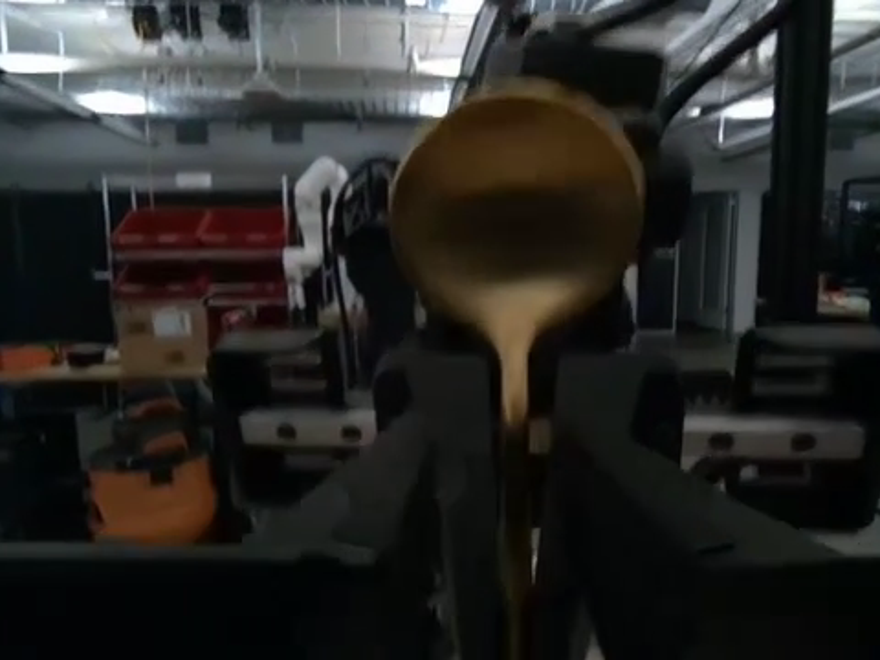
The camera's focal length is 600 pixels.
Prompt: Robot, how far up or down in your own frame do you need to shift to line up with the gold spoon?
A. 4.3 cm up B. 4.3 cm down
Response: A. 4.3 cm up

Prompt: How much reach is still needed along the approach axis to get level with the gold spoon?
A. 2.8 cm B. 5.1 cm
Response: A. 2.8 cm

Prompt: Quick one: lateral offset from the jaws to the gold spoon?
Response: 0.3 cm right

